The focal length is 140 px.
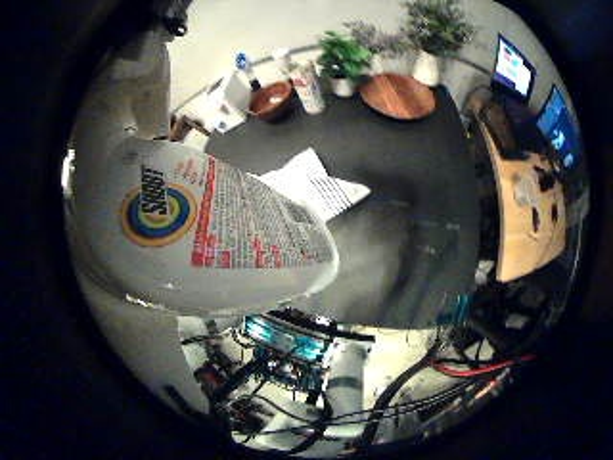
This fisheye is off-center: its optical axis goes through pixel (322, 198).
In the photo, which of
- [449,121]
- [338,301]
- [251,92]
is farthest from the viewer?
[251,92]

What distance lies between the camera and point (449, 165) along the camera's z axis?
1.085ft

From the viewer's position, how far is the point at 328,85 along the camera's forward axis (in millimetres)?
523

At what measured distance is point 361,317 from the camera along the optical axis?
274 mm

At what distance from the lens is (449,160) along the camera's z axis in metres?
0.335

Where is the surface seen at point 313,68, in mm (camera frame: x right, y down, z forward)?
(-37, -370, 337)

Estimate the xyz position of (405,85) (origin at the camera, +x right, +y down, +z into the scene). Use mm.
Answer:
(295, -403, 408)

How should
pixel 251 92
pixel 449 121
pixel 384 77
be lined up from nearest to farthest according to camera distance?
pixel 449 121 < pixel 384 77 < pixel 251 92

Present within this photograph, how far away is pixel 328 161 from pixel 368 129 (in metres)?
0.167

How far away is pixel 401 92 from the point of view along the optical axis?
1.311 ft

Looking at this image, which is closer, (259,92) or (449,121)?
(449,121)

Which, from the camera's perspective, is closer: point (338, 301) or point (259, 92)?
point (338, 301)

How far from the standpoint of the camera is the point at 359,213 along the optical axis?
351mm

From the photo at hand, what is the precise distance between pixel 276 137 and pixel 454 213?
60.7 centimetres

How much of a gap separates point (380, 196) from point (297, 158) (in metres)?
0.246

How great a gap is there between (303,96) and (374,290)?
0.588 metres

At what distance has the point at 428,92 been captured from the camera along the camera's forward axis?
37.0 cm

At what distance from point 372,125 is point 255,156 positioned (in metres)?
0.414

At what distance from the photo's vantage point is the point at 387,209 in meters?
0.338

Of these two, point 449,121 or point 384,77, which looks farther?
point 384,77

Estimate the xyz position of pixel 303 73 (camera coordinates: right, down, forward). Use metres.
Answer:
(-0.063, -0.342, 0.332)

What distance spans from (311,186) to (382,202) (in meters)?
0.183

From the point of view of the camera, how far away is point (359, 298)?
291 millimetres
